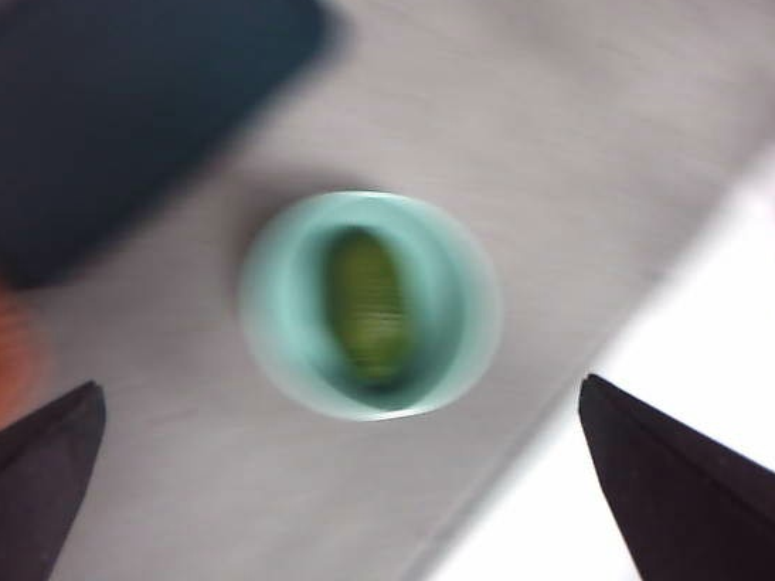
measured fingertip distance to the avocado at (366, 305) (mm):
228
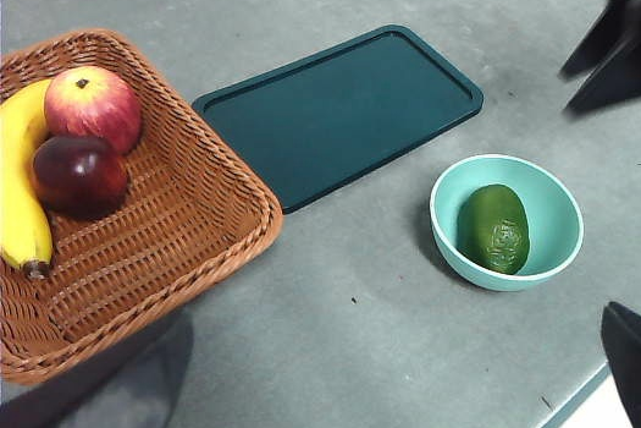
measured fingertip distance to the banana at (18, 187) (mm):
398
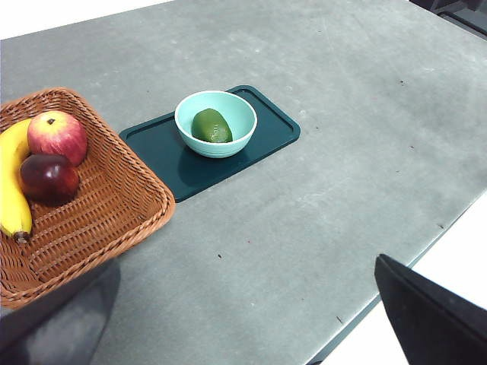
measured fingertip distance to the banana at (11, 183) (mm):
404
